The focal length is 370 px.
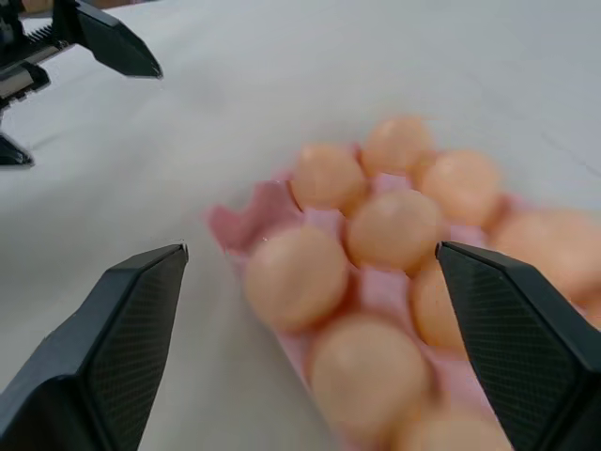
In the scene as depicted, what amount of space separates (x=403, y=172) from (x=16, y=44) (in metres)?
0.21

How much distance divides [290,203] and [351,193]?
0.112 feet

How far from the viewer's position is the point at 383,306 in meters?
0.14

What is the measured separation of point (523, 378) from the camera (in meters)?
0.07

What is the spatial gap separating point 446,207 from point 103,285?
0.15m

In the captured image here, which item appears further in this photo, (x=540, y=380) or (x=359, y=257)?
(x=359, y=257)

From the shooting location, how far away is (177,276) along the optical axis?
9.6 cm

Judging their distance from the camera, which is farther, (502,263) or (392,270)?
(392,270)

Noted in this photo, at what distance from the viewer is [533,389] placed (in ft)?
0.21

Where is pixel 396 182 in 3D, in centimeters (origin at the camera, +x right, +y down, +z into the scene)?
(5.2, -2.2, 19.0)

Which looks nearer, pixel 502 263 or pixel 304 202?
pixel 502 263

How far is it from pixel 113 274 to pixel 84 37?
0.636 feet

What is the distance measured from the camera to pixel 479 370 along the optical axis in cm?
8.3

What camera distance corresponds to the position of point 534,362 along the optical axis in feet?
0.21

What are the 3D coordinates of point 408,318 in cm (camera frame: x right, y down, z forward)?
(4.2, 3.5, 13.6)

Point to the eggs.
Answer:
(394, 228)

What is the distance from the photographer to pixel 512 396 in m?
0.07

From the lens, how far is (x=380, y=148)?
203 mm
